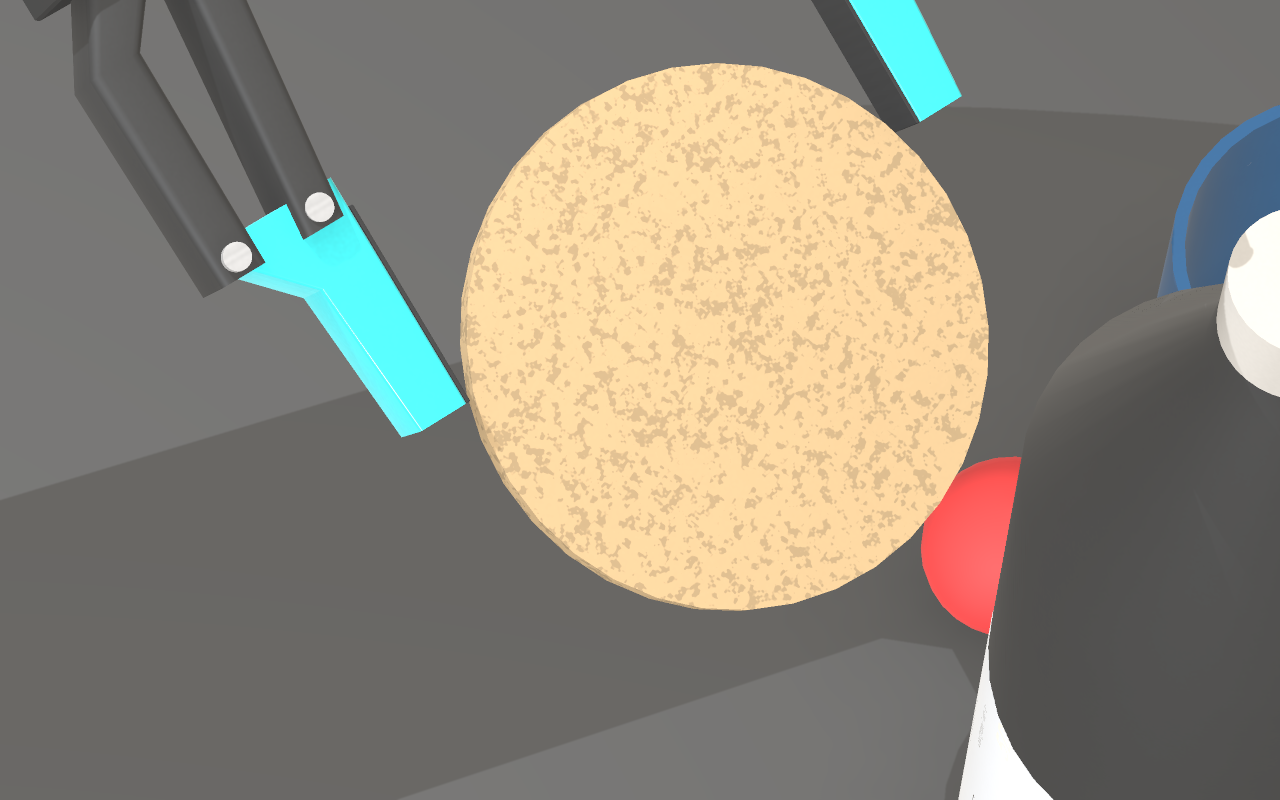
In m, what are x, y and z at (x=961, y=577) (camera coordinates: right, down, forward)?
(0.075, 0.041, 1.074)

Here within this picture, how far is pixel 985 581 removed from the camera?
1071 mm

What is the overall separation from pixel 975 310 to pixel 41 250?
458mm

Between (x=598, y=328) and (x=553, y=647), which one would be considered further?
(x=553, y=647)

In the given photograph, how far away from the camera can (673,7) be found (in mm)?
1185

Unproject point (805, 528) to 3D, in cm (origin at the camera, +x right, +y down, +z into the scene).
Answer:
(2.6, 2.0, 72.8)

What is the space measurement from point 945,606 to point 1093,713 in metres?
0.217

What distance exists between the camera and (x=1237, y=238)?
1103 millimetres

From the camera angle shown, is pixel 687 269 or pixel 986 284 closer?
pixel 687 269

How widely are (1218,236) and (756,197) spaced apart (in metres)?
0.383

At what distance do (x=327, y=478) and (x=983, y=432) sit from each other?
0.161 metres

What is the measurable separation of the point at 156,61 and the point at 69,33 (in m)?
0.024

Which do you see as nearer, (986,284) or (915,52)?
(915,52)

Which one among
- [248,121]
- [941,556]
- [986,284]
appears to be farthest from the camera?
[986,284]

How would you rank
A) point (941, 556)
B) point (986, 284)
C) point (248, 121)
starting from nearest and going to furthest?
point (248, 121), point (941, 556), point (986, 284)

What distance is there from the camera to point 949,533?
42.33 inches

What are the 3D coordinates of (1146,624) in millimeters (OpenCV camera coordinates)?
(92, 41, 837)

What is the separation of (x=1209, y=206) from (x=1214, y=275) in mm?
45

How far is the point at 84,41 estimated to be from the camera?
2.291ft

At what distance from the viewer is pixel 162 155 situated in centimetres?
69.6

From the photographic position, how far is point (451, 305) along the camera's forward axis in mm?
1143

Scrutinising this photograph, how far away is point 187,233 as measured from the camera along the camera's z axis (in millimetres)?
697

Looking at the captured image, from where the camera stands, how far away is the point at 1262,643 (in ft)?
2.729
